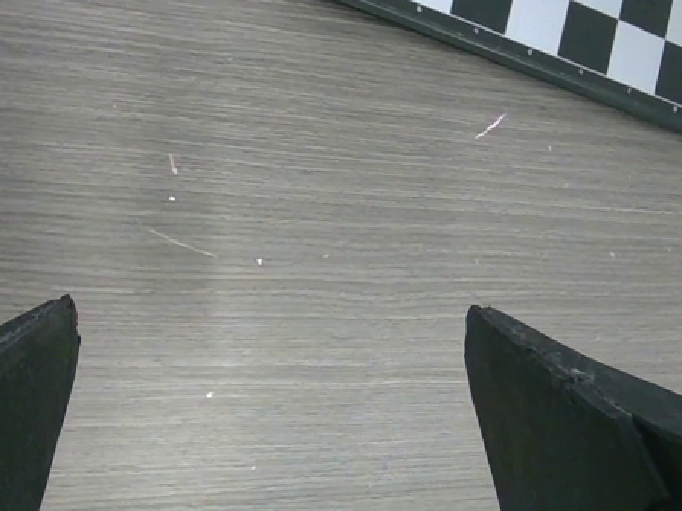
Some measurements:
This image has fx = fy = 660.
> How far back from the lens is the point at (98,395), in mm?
Around 316 millimeters.
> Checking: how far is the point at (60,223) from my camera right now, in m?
Around 0.309 meters.
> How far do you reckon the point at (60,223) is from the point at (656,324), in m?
Around 0.364 meters.
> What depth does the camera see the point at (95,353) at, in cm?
Around 31.5 centimeters.
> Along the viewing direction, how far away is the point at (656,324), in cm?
Around 43.7 centimeters.
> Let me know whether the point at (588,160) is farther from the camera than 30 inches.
No.
